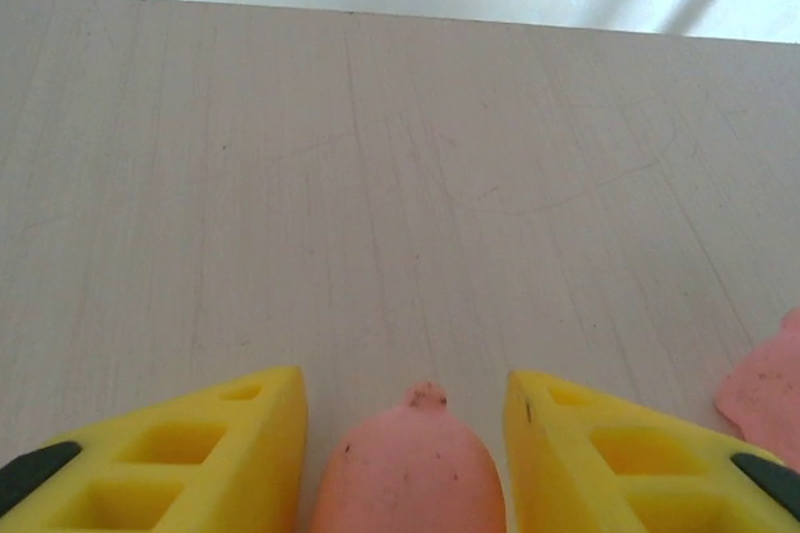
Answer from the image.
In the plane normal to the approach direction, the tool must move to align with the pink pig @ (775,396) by 70 mm right and 3 mm down.
